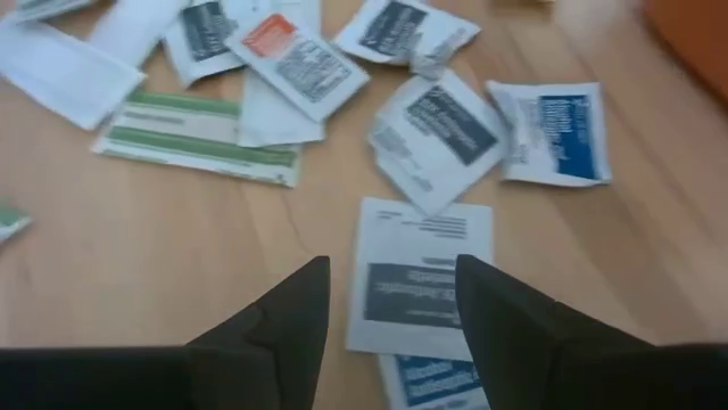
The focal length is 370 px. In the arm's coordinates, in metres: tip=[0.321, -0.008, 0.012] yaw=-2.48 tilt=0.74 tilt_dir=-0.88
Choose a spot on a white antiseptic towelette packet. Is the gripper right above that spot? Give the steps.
White antiseptic towelette packet: at (411, 244)
Spot straight below the gripper: (392, 284)
Error right in the picture ≈ 0.007 m
Error up in the picture ≈ 0.014 m
Picture right, in the arm's axes = (cos(yaw), sin(yaw)) = (cos(-2.48), sin(-2.48)) = (-0.789, -0.614)
Picture up, in the arm's axes = (-sin(yaw), cos(yaw)) = (0.614, -0.789)
Move = error right × picture right + error up × picture up = 0.007 × (-0.789, -0.614) + 0.014 × (0.614, -0.789) = (0.003, -0.015) m
Target = tip + move = (0.321, -0.008) + (0.003, -0.015) = (0.324, -0.023) m
Length of the move = √(0.003² + (-0.015)²) = 0.015 m
Lined up (within 0.02 m)? 0.015 < 0.02, so yes
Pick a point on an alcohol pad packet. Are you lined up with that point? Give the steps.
Alcohol pad packet: at (309, 72)
Spot straight below the gripper: (392, 284)
Error right in the picture ≈ -0.033 m
Error up in the picture ≈ 0.090 m
Picture right, in the arm's axes = (cos(yaw), sin(yaw)) = (cos(-2.48), sin(-2.48)) = (-0.789, -0.614)
Picture up, in the arm's axes = (-sin(yaw), cos(yaw)) = (0.614, -0.789)
Move = error right × picture right + error up × picture up = -0.033 × (-0.789, -0.614) + 0.090 × (0.614, -0.789) = (0.081, -0.051) m
Target = tip + move = (0.321, -0.008) + (0.081, -0.051) = (0.402, -0.059) m
Length of the move = √(0.081² + (-0.051)²) = 0.096 m
Lined up (within 0.02 m)? 0.096 ≥ 0.02, so no
